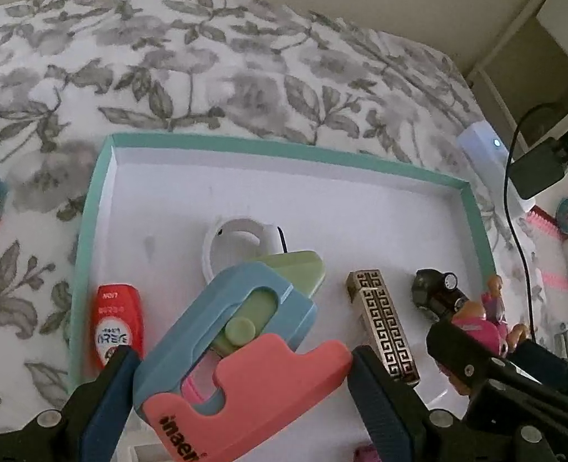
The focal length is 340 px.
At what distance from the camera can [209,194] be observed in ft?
0.734

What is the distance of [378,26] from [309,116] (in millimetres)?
305

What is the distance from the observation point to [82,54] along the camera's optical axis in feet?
0.821

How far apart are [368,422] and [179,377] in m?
0.062

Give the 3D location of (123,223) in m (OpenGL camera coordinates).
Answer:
(-0.100, 0.006, -0.198)

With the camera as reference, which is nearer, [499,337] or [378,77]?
[499,337]

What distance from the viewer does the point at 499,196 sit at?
0.333 meters

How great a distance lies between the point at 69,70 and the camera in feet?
0.782

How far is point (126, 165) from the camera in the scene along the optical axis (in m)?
0.213

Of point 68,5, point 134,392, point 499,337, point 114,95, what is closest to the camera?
point 134,392

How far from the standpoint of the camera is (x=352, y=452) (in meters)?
0.180

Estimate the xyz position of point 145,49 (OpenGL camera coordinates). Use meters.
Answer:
(-0.123, 0.174, -0.271)

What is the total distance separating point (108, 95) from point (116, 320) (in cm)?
18.3

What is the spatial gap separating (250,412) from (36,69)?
1.082 ft

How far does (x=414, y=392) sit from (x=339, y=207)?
179mm

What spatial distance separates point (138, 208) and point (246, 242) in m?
0.073

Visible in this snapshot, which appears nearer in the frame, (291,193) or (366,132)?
(291,193)

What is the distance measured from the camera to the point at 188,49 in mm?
285

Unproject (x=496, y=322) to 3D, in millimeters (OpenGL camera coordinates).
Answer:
(127, -50, -169)

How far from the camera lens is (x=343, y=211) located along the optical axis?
9.92 inches

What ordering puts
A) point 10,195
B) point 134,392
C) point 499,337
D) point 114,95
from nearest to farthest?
point 134,392
point 499,337
point 10,195
point 114,95

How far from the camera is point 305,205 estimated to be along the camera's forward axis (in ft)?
0.799

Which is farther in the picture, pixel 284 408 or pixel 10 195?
pixel 10 195
